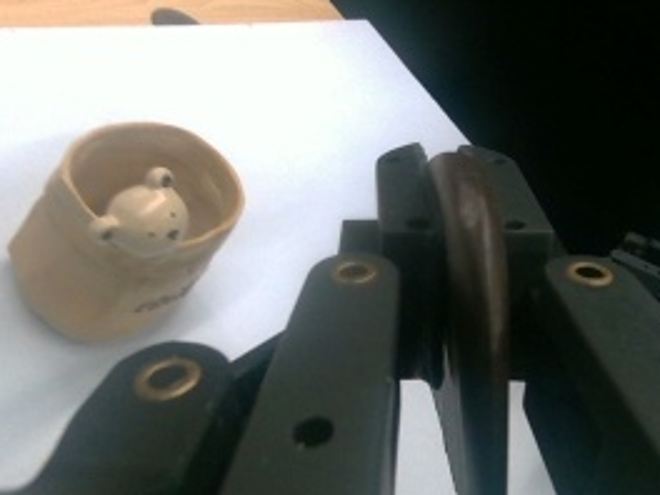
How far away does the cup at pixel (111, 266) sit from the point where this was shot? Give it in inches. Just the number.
9.0

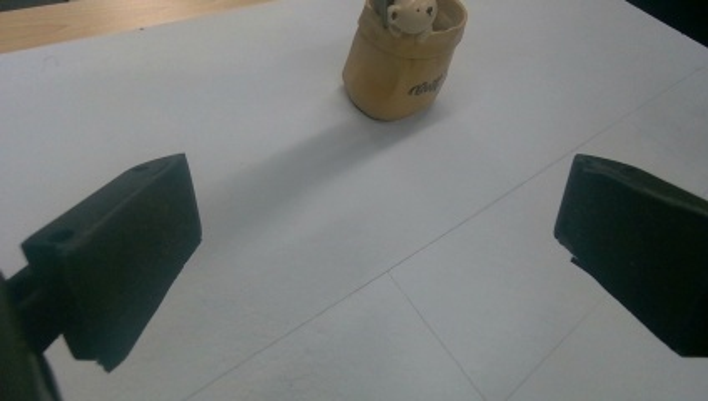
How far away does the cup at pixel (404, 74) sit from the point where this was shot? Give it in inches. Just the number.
10.2

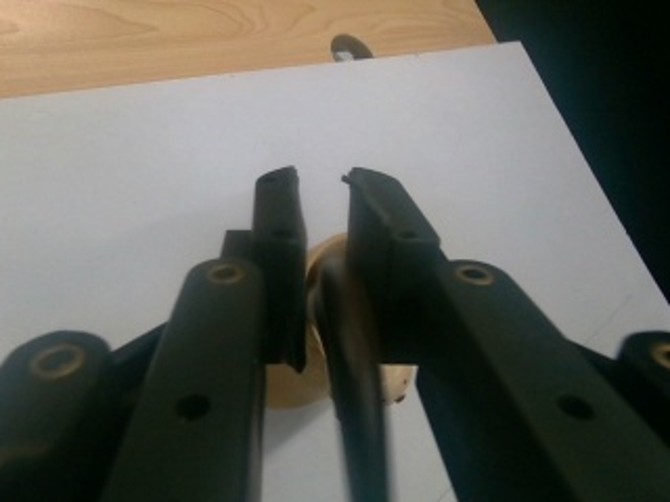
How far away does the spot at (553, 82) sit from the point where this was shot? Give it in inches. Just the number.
28.4

